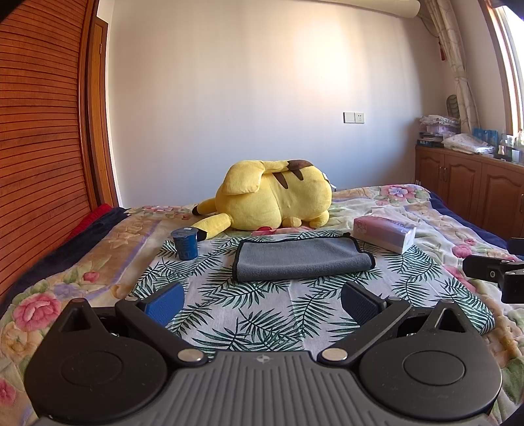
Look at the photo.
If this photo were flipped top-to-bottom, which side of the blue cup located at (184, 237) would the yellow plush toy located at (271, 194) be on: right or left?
right
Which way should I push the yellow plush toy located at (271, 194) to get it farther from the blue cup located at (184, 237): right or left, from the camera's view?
right
